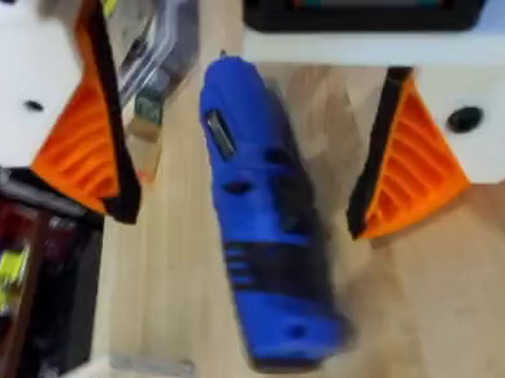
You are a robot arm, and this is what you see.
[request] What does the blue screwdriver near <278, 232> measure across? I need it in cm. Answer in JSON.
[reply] {"value_cm": 4.7}
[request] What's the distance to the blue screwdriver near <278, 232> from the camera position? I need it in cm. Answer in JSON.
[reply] {"value_cm": 21.1}
